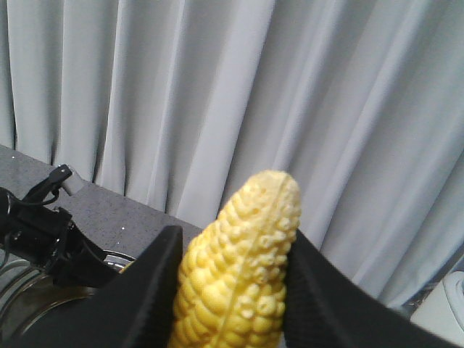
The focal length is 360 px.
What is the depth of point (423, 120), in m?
0.653
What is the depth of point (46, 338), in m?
0.063
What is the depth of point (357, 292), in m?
0.080
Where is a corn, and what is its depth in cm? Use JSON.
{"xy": [229, 306], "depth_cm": 9.3}
